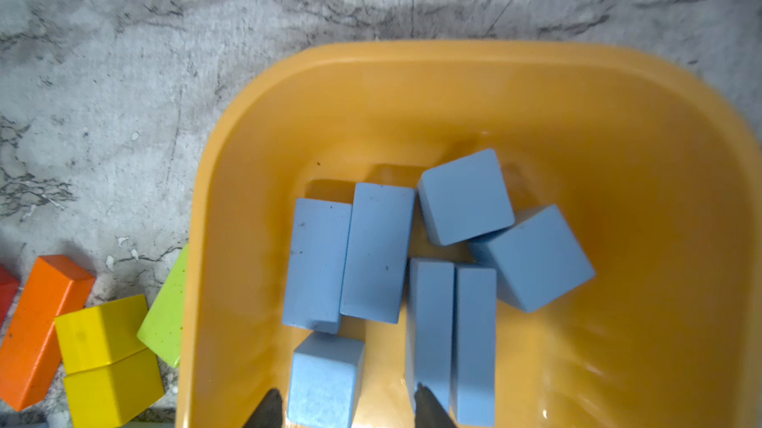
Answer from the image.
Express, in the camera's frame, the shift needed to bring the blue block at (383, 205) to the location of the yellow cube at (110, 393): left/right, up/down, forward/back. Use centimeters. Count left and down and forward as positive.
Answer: [+14.0, +9.0, +1.4]
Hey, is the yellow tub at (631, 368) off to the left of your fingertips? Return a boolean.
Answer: false
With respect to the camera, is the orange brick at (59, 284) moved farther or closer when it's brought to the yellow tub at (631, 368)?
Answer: closer
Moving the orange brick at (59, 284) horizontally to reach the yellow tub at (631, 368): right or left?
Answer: right
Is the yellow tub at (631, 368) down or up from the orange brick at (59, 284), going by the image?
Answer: down
